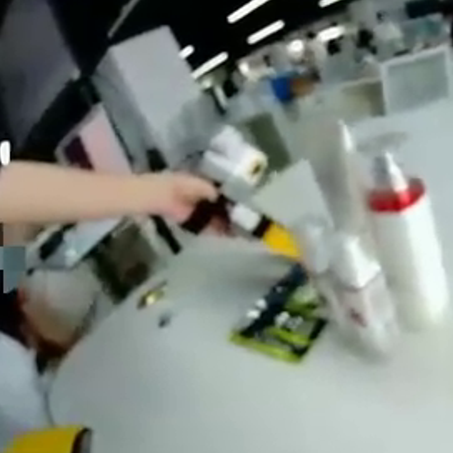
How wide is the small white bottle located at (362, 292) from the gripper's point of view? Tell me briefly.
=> Maybe 1.5 inches.
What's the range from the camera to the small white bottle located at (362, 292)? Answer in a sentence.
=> I'd estimate 9.9 inches.
